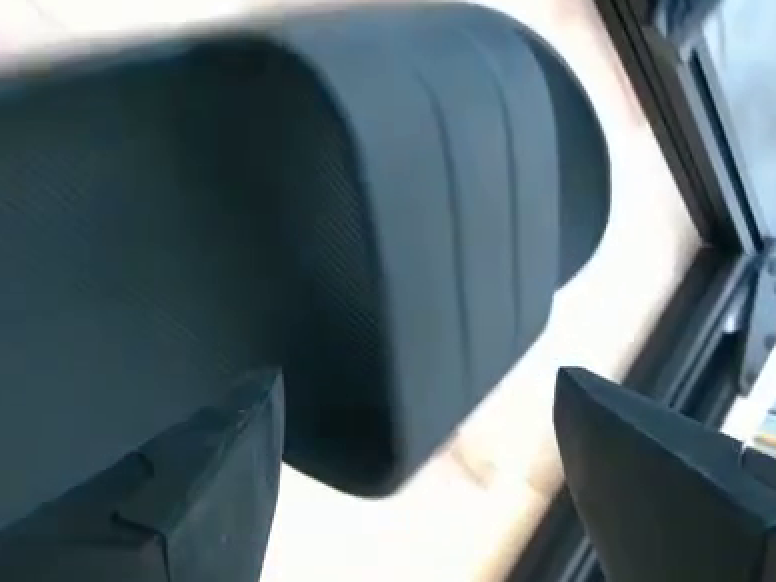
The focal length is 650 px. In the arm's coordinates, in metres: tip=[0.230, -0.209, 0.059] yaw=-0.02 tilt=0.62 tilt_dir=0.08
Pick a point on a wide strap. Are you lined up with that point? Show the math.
Wide strap: at (337, 227)
Going straight down, the gripper lands at: (314, 323)
Gap right in the picture ≈ 0.004 m
Gap up in the picture ≈ 0.021 m
Picture right, in the arm's axes = (cos(yaw), sin(yaw)) = (cos(-0.02), sin(-0.02)) = (1.000, -0.020)
Picture up, in the arm's axes = (-sin(yaw), cos(yaw)) = (0.020, 1.000)
Move = gap right × picture right + gap up × picture up = 0.004 × (1.000, -0.020) + 0.021 × (0.020, 1.000) = (0.004, 0.021) m
Goal = tip + move = (0.230, -0.209) + (0.004, 0.021) = (0.234, -0.188) m
Distance to move = √(0.004² + 0.021²) = 0.021 m
Lined up (within 0.02 m)? 0.021 ≥ 0.02, so no
